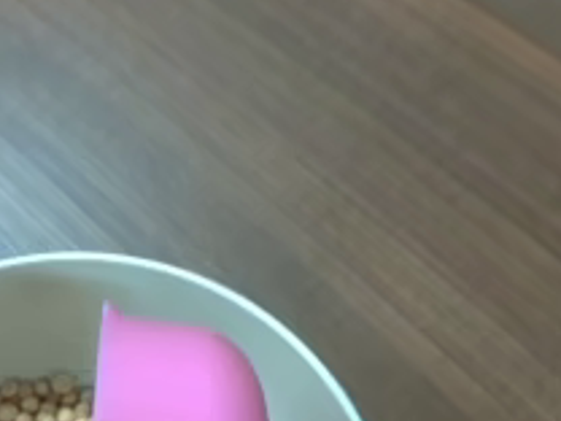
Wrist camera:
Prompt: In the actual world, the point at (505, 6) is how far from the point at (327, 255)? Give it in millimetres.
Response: 175

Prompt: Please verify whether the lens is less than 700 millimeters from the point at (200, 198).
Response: yes

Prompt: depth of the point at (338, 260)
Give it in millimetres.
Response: 386

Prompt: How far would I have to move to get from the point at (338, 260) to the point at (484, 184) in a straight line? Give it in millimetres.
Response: 78

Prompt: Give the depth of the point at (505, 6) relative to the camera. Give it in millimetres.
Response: 476

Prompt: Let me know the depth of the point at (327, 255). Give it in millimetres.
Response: 386

